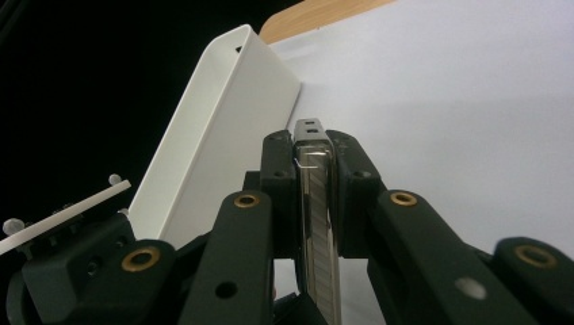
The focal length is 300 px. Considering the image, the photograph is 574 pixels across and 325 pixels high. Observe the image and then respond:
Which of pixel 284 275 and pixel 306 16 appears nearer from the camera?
pixel 284 275

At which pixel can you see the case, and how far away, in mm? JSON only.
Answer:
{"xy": [318, 224], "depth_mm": 83}

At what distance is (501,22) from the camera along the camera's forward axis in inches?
8.73

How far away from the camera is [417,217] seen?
0.065m

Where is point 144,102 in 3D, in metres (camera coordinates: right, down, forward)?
(-0.367, -0.155, 0.756)

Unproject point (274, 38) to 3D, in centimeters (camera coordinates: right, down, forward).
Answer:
(-2.2, -21.9, 52.0)

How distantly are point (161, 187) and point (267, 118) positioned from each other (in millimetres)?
146

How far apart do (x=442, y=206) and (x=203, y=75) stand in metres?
0.298

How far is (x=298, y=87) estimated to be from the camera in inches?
13.95

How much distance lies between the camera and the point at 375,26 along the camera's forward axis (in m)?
0.319

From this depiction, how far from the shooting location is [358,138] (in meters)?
0.271

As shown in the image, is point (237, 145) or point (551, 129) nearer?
point (551, 129)

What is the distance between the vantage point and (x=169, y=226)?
25.4 centimetres

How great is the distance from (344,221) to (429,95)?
0.661ft

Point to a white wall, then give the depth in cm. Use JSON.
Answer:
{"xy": [218, 129], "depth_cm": 27.9}

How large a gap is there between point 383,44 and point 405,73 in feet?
0.177

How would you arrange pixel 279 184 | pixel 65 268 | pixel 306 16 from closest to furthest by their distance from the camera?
pixel 279 184 → pixel 65 268 → pixel 306 16

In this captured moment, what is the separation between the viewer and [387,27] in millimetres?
305

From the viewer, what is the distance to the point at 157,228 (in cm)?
33.7
